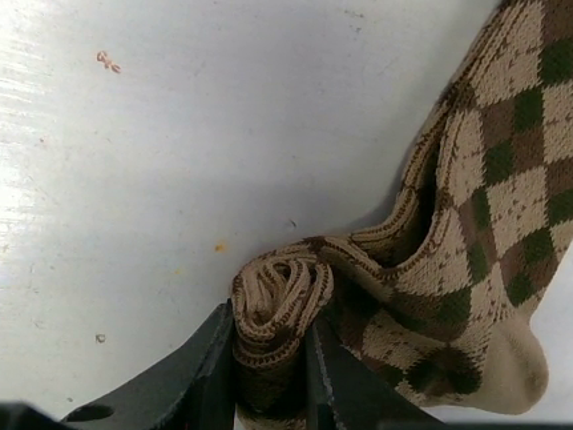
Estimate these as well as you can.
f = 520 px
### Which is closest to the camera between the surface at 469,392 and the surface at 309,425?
The surface at 309,425.

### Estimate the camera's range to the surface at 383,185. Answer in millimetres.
Approx. 158 mm.

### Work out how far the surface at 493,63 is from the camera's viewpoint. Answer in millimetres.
Approx. 146 mm.

